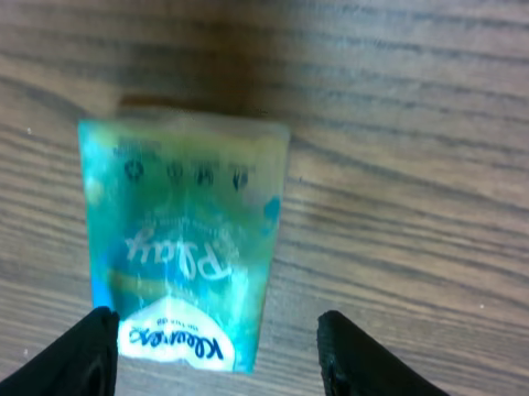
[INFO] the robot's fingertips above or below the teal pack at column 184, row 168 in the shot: below
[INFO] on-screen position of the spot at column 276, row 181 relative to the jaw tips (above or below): above
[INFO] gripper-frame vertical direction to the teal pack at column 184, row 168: up
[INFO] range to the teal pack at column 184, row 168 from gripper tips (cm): 4
